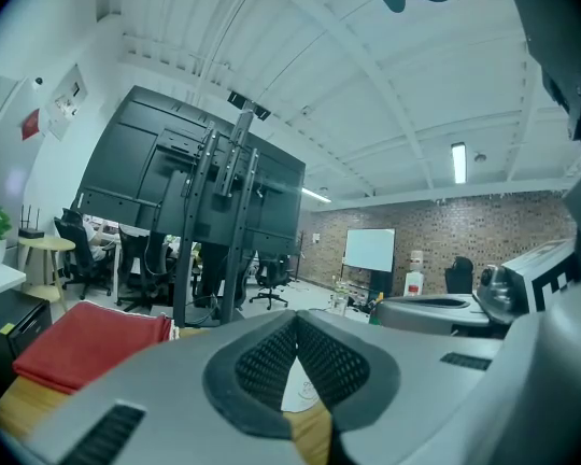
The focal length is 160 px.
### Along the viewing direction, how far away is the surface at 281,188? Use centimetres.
Roughly 96.6 cm from the viewpoint.

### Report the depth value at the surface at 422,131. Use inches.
The camera is 75.0 in from the surface at 422,131.

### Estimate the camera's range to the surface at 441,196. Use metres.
It's roughly 2.953 m from the lens.

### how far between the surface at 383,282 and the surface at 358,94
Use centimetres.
Straight line: 371.7 cm.

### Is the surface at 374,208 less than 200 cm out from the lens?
No

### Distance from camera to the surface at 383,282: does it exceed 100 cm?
Yes

